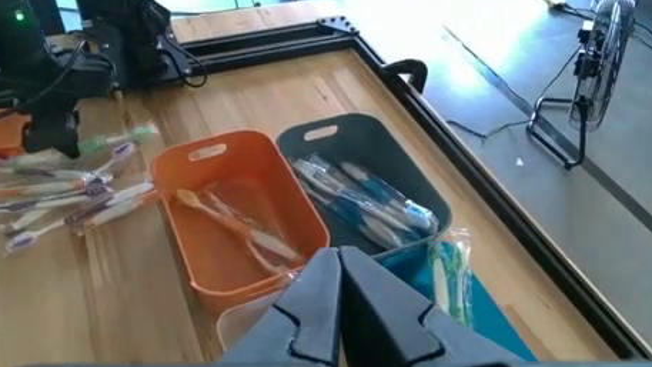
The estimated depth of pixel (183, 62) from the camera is 724 millimetres.
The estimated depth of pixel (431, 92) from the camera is 2230 millimetres.
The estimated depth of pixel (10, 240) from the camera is 500 millimetres.
